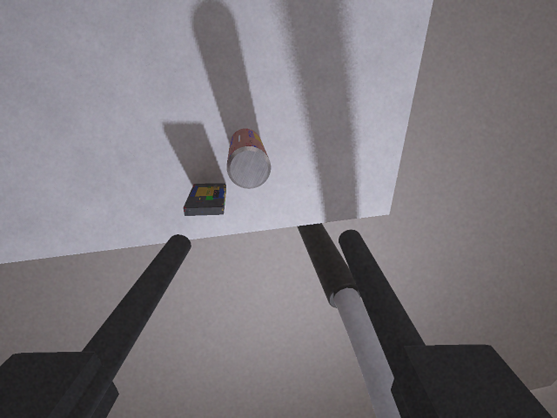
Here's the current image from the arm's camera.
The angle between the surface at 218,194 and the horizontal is 90°.
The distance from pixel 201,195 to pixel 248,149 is 5.6 inches.
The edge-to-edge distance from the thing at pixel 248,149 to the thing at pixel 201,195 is 2.1 inches.
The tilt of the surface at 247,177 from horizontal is 0°.
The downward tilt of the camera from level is 61°.
